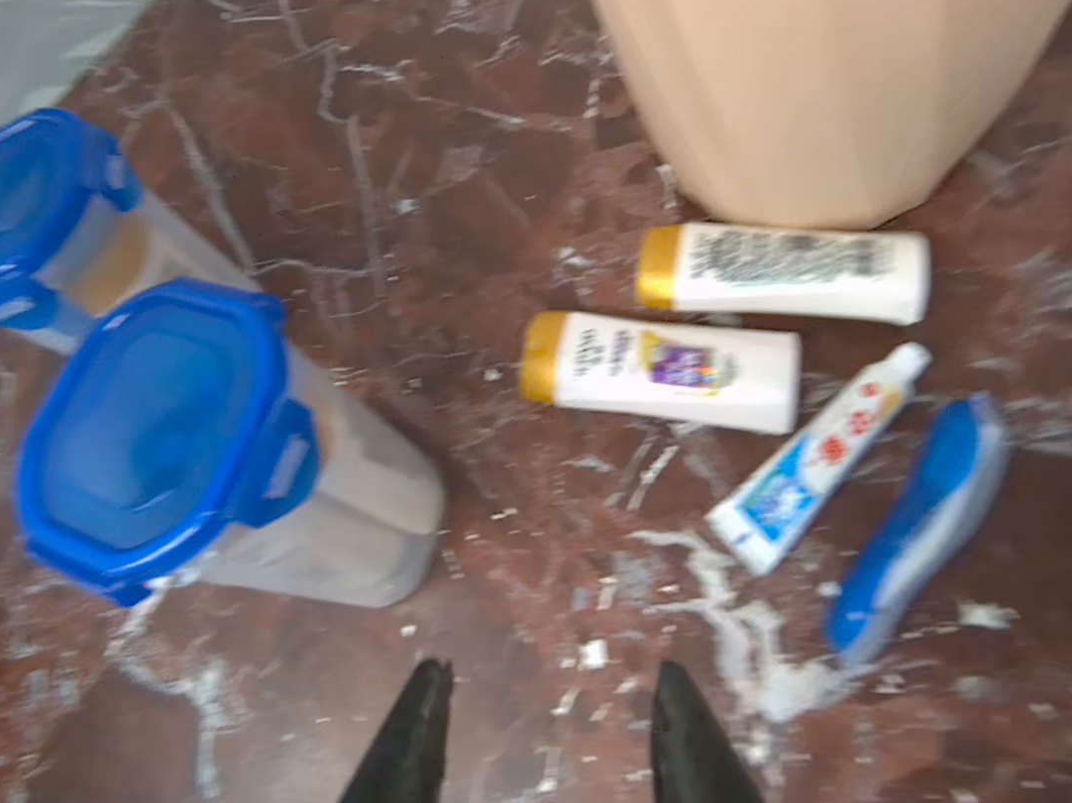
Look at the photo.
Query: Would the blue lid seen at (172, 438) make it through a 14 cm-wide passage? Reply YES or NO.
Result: YES
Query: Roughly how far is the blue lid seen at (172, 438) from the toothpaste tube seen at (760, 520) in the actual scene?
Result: The distance is about 21.3 cm.
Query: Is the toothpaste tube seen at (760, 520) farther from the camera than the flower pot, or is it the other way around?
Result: The toothpaste tube is further away.
